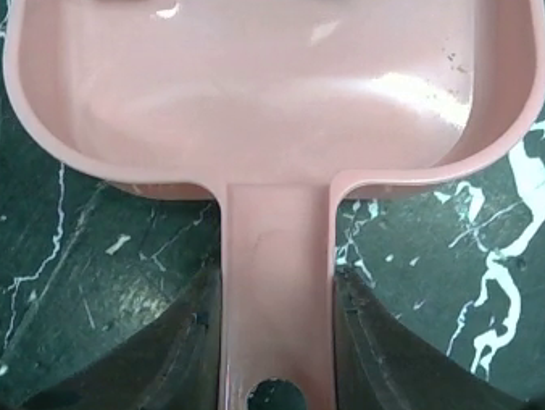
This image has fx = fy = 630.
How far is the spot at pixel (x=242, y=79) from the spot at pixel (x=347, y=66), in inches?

1.3 inches

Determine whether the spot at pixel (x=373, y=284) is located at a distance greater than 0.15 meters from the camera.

Yep

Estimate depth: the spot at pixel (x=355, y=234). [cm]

20.6 centimeters

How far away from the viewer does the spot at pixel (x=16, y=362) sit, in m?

0.203 meters

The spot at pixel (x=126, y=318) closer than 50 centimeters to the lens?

Yep

